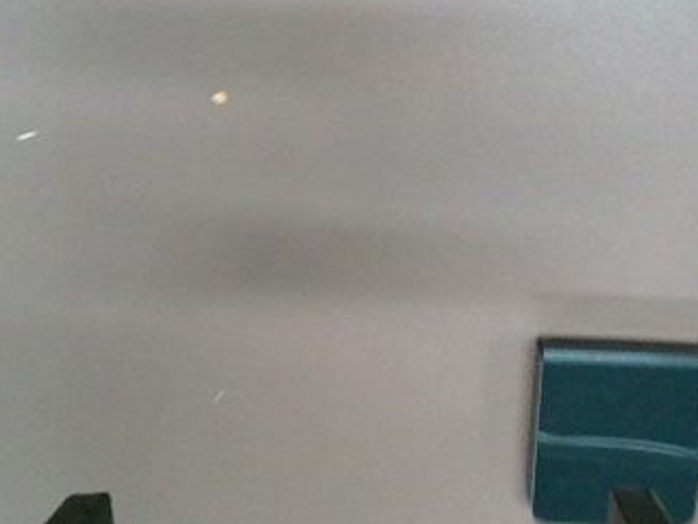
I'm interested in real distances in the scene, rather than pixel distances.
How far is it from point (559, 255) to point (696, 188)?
0.195 ft

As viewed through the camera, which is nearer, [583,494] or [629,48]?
[629,48]

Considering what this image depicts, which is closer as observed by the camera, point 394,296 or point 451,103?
point 451,103

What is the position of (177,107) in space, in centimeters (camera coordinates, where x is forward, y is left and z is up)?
(33.3, 6.7, 6.1)

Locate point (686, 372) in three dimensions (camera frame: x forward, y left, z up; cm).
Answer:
(33.4, -13.6, -4.5)

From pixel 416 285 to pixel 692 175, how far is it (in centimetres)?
11.8

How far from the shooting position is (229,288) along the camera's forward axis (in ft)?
1.165

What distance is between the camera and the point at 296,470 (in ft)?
1.244

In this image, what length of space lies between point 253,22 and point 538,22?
4.25 inches

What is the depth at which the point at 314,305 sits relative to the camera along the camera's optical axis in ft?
1.159

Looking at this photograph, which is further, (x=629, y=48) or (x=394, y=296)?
(x=394, y=296)

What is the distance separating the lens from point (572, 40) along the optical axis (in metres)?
0.306

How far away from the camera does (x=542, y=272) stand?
0.337m

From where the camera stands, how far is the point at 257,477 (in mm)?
383

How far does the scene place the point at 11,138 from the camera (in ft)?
1.134

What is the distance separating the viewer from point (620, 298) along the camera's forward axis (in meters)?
0.336

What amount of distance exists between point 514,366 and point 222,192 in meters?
0.140
